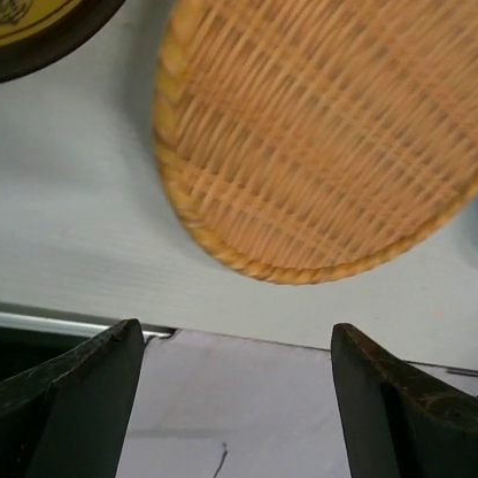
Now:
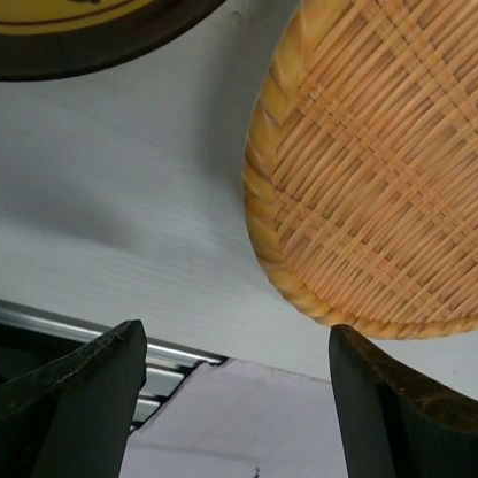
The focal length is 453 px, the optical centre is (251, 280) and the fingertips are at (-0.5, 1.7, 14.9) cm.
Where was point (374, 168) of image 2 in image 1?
[260, 135]
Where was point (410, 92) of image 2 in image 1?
[274, 72]
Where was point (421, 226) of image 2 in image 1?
[311, 182]
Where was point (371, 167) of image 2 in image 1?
[258, 135]
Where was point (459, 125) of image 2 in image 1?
[320, 95]
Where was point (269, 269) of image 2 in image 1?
[189, 227]
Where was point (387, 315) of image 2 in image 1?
[300, 262]
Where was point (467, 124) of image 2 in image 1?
[326, 94]
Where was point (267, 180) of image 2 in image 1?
[173, 151]
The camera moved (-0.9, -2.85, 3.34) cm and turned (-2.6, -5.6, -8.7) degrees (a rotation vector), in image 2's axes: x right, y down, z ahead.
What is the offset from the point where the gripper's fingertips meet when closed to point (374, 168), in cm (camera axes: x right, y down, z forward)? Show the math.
Same point in image 1: (260, 135)
Lens distortion: small
Without the rotation = (260, 135) rotated by (2.6, 5.6, 8.7) degrees = (329, 117)
Shift in y = 117 − 168 = -51 px
Pixels from centre = 117 − 280 = -163 px
Depth = (focal length × move down − pixels from centre × move ahead) / shift = (453 × (-2.85) − (-163) × 3.34) / (-51) = (-1291.05 − (-544.42)) / (-51) = -746.63 / (-51) = 14.6 cm
Right of the camera = (x − centre x) × depth / focal length = (374 − 251) × 14.6 / 453 = 4.0 cm
Down from the camera = (y − centre y) × depth / focal length = (168 − 280) × 14.6 / 453 = -3.6 cm
Offset = (right, down, depth) − fingertips = (4.0, -3.6, 14.6) − (-0.5, 1.7, 14.9) = (4.5, -5.3, -0.3) cm
Between the fingers? no
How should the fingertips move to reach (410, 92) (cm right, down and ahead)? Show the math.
Same point in image 1: (274, 72)
Lens distortion: small
Without the rotation = (274, 72) rotated by (2.6, 5.6, 8.7) degrees = (354, 53)
Shift in x = 354 − 410 = -56 px
Pixels from centre = 354 − 251 = 103 px
Depth = (focal length × move right − pixels from centre × move ahead) / shift = (453 × (-0.9) − 103 × 3.34) / (-56) = (-407.7 − 344.02) / (-56) = -751.72 / (-56) = 13.4 cm
Right of the camera = (x − centre x) × depth / focal length = (410 − 251) × 13.4 / 453 = 4.7 cm
Down from the camera = (y − centre y) × depth / focal length = (92 − 280) × 13.4 / 453 = -5.6 cm
Offset = (right, down, depth) − fingertips = (4.7, -5.6, 13.4) − (-0.5, 1.7, 14.9) = (5.2, -7.3, -1.5) cm
Between the fingers? no
